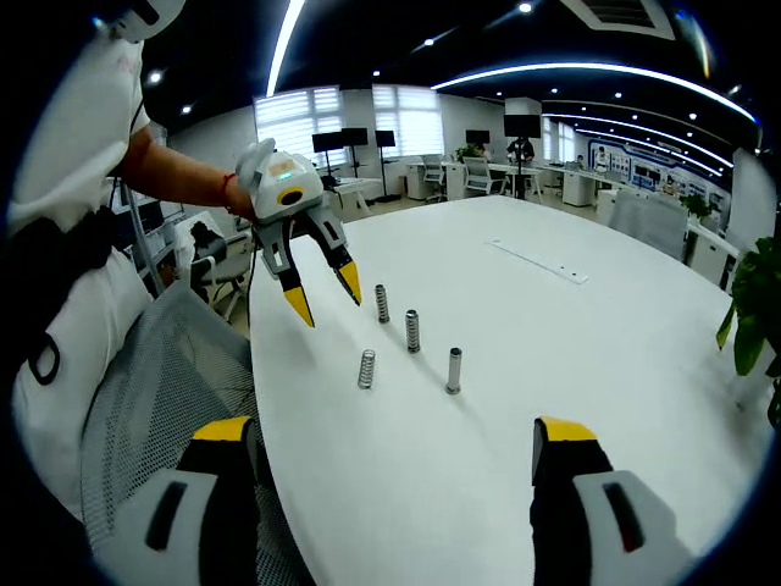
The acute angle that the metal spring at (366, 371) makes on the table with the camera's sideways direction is 88°.
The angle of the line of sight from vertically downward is 60°.
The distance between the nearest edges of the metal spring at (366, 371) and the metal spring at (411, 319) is 4cm.
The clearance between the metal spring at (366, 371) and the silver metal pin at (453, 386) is 8cm.
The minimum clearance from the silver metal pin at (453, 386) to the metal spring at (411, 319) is 7cm.
